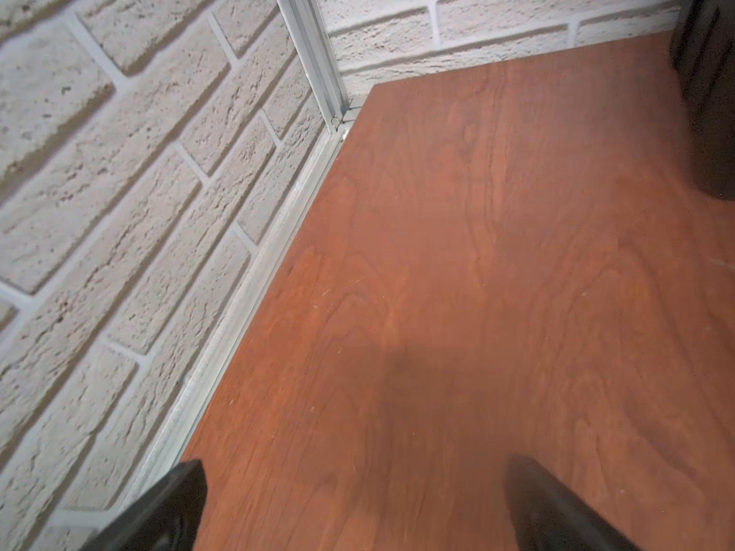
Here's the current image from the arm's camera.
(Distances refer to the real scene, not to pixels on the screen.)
- the point at (289,52) ↔ the point at (100,273) distance: 33.4 cm
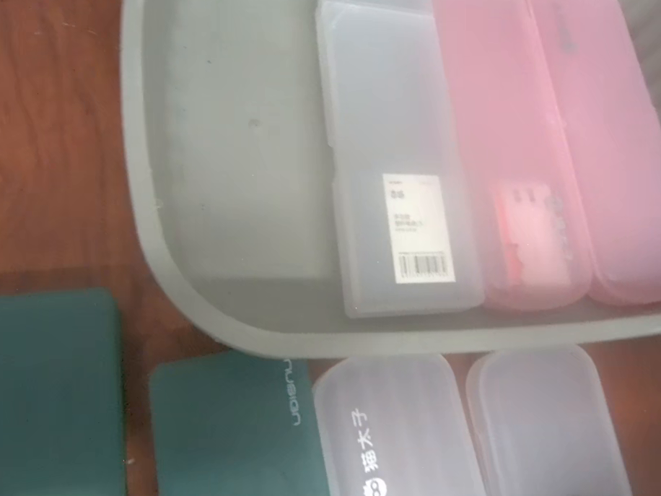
- the point at (348,289) ↔ the point at (460,249) distance: 6.4 cm
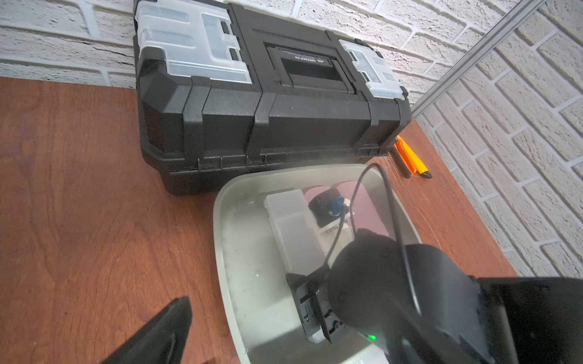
- the point at (217,185) ↔ the point at (59,189) distance: 20.0 cm
